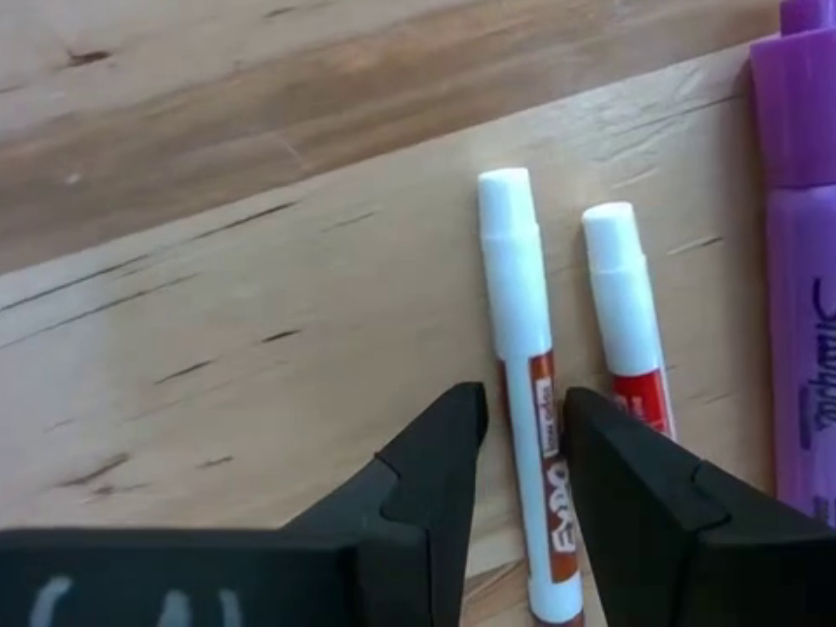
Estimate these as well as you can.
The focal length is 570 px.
1. How big is the sideways gap from the hand to the red marker at (617, 260), and which way?
right by 1.3 centimetres
2. Up or down, and how much, to bring the fingers in line with the red marker at (617, 260) in the wrist camera picture?
up by 3.3 centimetres
3. What's the left/right, up/down, in/out move that gets the jaws onto the purple highlighter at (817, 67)?
right by 3.9 centimetres, then up by 6.2 centimetres, then back by 0.9 centimetres
